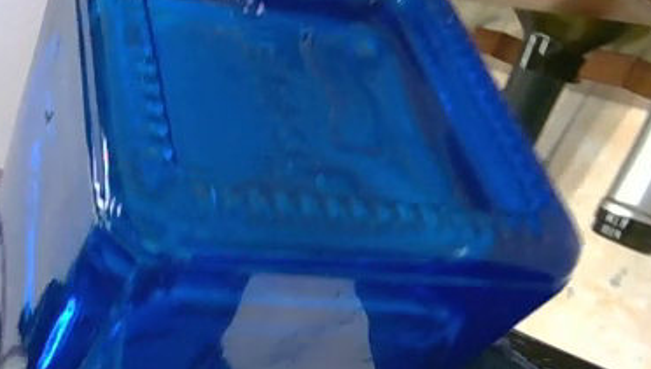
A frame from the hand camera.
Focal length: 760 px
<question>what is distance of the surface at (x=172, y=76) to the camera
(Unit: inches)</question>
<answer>3.2in or so.</answer>
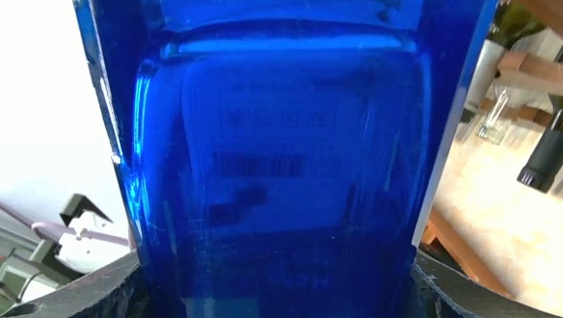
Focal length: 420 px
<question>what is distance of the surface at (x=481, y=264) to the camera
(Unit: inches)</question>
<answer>17.0in or so.</answer>
